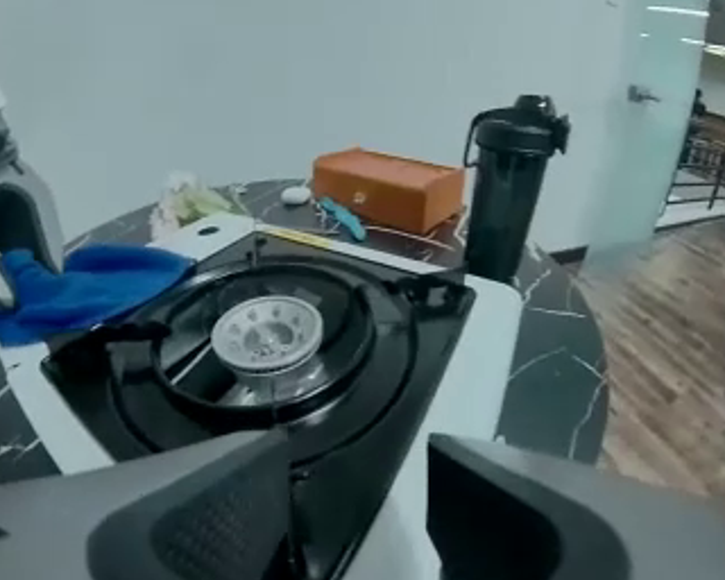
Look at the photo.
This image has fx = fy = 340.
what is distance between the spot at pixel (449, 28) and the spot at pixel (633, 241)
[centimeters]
The spot at pixel (633, 241) lies at a distance from the spot at pixel (449, 28) of about 190 cm.
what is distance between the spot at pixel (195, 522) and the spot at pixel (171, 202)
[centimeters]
The spot at pixel (171, 202) lies at a distance from the spot at pixel (195, 522) of about 49 cm.
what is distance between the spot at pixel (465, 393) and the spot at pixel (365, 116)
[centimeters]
The spot at pixel (365, 116) lies at a distance from the spot at pixel (465, 393) of about 108 cm.
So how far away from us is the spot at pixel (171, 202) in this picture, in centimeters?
Relative to the camera, the spot at pixel (171, 202) sits at a depth of 46 cm.
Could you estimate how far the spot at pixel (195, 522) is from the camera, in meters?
The distance between the lens and the spot at pixel (195, 522) is 0.07 m.
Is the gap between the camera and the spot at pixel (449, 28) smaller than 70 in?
yes
